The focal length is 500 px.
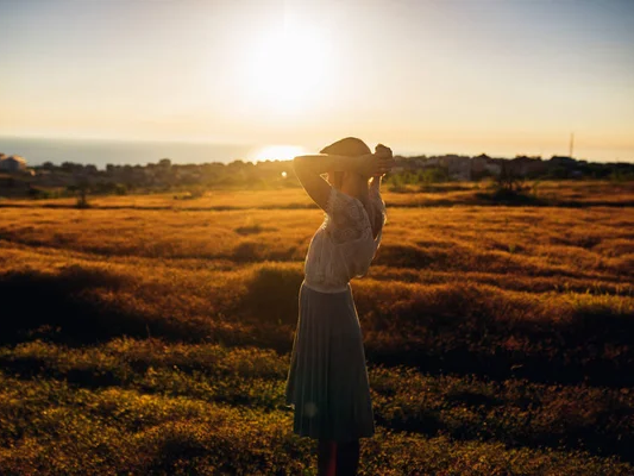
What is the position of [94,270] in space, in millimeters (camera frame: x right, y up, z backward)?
(-6016, -885, -13399)

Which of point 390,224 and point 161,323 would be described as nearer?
point 161,323

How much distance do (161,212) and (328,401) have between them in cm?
3116

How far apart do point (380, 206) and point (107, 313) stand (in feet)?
28.2

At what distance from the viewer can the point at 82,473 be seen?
5.21m

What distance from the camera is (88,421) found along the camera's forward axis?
6373 mm

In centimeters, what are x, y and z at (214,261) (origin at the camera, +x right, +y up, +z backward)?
(-354, -80, -1727)

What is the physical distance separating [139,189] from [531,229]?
2336 inches

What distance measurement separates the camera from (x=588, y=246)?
66.0 ft

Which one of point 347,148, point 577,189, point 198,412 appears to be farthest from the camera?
point 577,189

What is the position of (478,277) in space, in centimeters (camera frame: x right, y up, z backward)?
(458, -113, -1441)

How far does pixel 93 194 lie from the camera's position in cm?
6151

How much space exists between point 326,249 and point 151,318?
7711 mm

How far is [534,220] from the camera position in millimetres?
26551

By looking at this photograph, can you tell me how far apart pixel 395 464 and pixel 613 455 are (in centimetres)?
274

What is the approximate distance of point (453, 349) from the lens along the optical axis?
9367 mm

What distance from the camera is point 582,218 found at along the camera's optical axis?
27.4 meters

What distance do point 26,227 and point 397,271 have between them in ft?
64.9

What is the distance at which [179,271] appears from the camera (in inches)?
578

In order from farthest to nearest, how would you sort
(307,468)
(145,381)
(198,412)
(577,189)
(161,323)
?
(577,189), (161,323), (145,381), (198,412), (307,468)

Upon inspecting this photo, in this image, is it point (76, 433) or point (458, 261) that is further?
point (458, 261)

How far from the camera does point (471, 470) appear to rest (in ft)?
17.9

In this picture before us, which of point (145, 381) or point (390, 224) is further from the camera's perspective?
point (390, 224)
